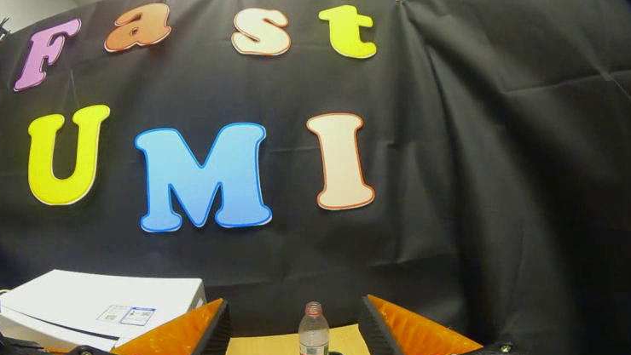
Q1. How far do you reckon the surface at (465, 193) is from the surface at (252, 86)? Roughly is fine.
A1. approximately 70 cm

Q2. Estimate the camera's range to the surface at (465, 193). Roughly is fine.
A2. approximately 71 cm

Q3. How far away from the viewer does the surface at (172, 280) sit? Roughly is fine.
A3. approximately 48 cm

Q4. Which has the larger depth value, the surface at (262, 208) or the surface at (118, 352)?
A4. the surface at (262, 208)

Q5. What's the depth of the surface at (196, 191) in this frame? Roughly is fine.
A5. approximately 65 cm

Q6. Find the depth of the surface at (252, 86). Roughly is fine.
A6. approximately 72 cm

